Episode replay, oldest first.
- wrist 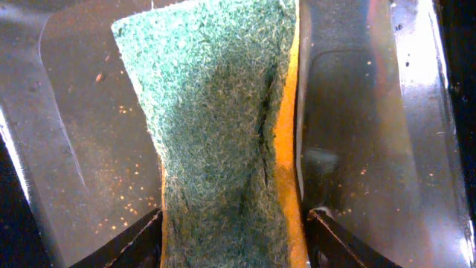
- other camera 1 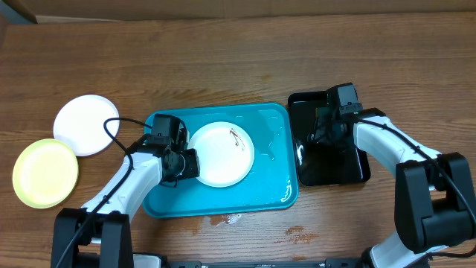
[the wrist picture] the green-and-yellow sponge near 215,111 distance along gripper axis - 1.0cm
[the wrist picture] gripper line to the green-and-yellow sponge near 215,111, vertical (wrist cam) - up by 4.2cm
